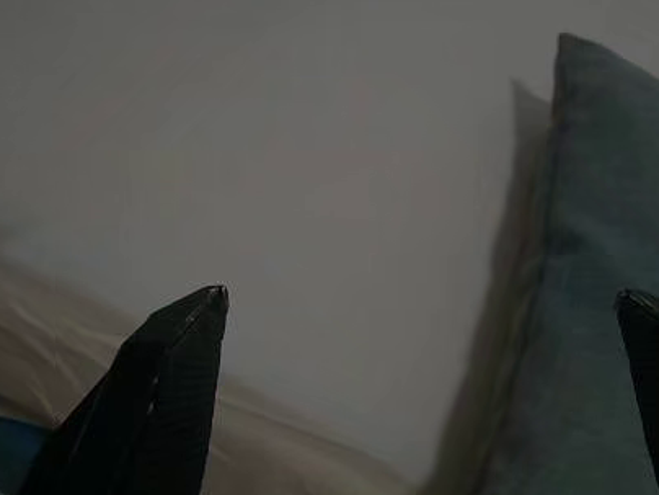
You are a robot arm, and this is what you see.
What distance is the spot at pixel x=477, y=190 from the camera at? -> roughly 0.482 m
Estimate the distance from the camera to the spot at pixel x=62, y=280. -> roughly 0.387 m
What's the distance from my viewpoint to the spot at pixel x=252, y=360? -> roughly 0.369 m
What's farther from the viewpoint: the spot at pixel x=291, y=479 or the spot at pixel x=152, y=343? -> the spot at pixel x=291, y=479
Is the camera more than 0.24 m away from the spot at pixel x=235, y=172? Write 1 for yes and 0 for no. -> 1
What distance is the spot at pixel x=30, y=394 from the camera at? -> roughly 0.453 m
